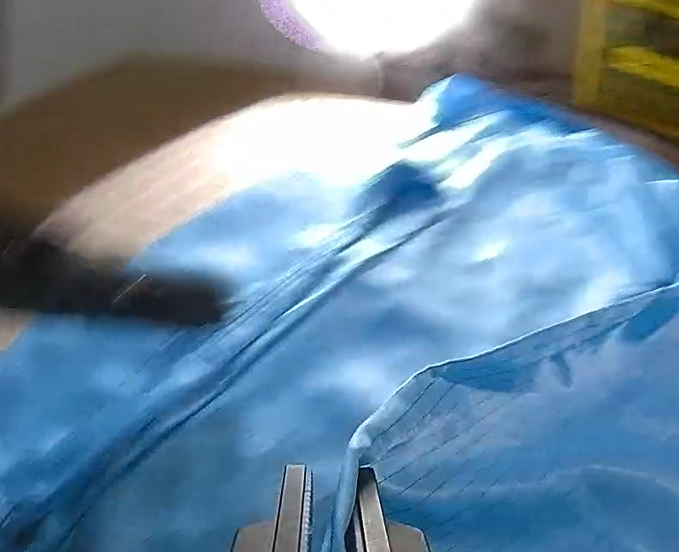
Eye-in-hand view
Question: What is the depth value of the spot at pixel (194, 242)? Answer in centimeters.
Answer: ~44.4 centimeters

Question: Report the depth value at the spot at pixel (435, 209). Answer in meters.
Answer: ~0.451 meters

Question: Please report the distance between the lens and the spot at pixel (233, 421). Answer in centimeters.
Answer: ~29.4 centimeters

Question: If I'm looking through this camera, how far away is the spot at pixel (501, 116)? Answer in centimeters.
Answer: ~61.0 centimeters

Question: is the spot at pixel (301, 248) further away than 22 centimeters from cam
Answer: yep

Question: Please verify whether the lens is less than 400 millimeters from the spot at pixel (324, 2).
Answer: nope

